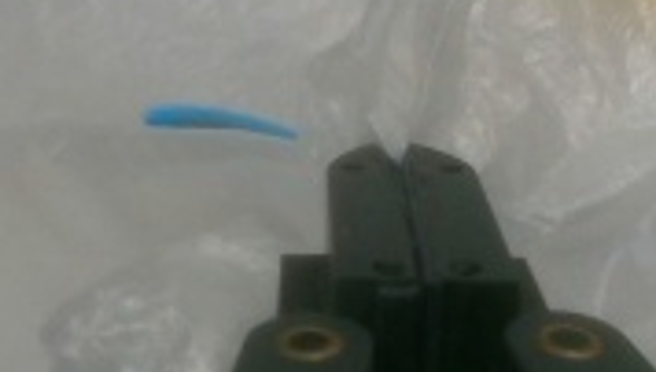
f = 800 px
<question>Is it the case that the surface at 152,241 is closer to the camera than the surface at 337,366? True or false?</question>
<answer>false</answer>
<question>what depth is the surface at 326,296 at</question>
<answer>8.5 cm</answer>
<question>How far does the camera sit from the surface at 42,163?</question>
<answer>29.7 cm</answer>
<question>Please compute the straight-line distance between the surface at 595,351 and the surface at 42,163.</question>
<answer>26.2 cm</answer>
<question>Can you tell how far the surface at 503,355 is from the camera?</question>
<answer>7.1 cm</answer>
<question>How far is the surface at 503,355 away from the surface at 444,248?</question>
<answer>1.6 cm</answer>
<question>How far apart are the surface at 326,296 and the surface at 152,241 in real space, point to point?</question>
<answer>20.2 cm</answer>
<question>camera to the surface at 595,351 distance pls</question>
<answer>7.0 cm</answer>
